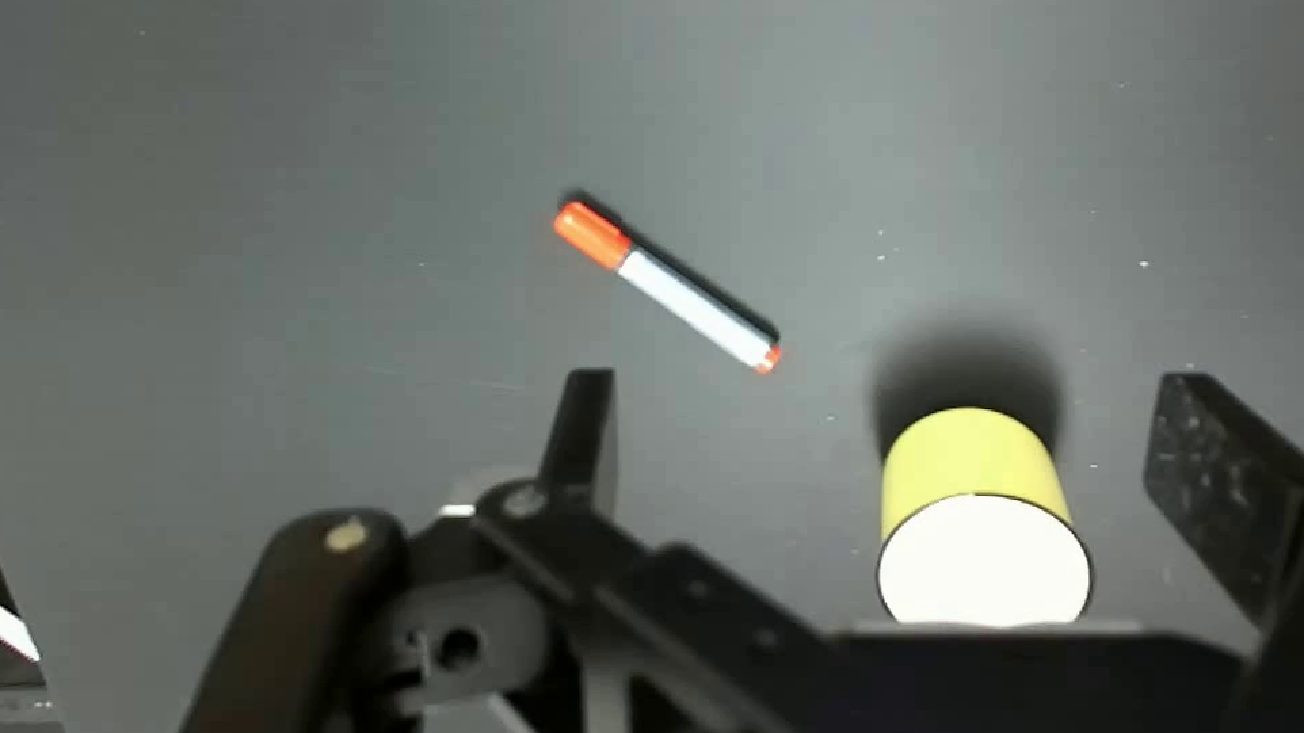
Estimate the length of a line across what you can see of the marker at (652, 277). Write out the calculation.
True span ≈ 13.3 cm
Opposite edges: (559, 211), (775, 364)
Apparent span = √((775 - 559)² + (364 - 211)²) = 265 px
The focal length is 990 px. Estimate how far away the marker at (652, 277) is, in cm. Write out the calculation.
Depth = focal length × true span / apparent span = 990 × 13.3 / 265 = 49.7 cm
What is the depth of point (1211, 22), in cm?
42.2
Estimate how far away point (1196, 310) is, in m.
0.479
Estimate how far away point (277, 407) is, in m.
0.585
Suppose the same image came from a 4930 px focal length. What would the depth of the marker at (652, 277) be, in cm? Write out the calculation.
Depth = focal length × true span / apparent span = 4930 × 13.3 / 265 = 247.4 cm
